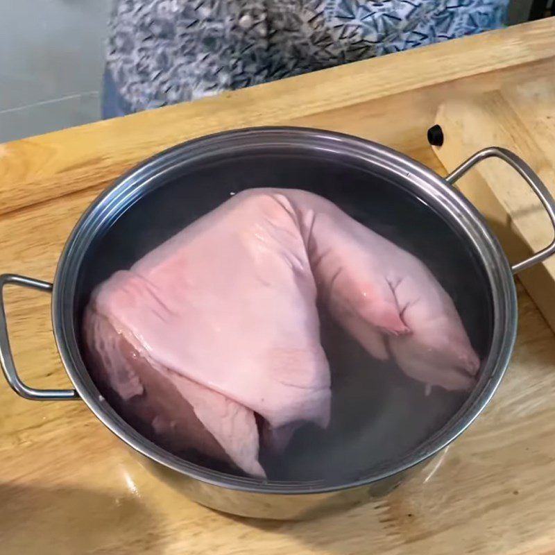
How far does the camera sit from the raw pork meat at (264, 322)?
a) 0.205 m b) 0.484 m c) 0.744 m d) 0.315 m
c
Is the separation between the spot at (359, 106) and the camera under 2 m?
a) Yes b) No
a
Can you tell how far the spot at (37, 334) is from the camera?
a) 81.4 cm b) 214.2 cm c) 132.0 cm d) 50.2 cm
a
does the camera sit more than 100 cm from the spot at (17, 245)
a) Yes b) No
b
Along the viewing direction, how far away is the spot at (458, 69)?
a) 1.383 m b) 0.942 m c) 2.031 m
b
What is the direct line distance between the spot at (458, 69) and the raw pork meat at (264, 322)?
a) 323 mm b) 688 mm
a
